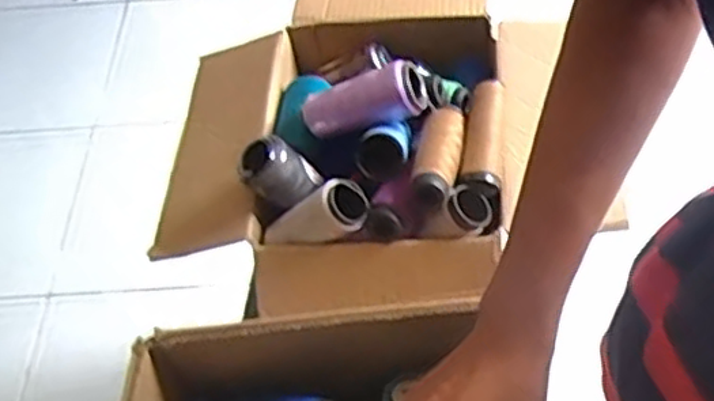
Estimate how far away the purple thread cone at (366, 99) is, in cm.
74.1
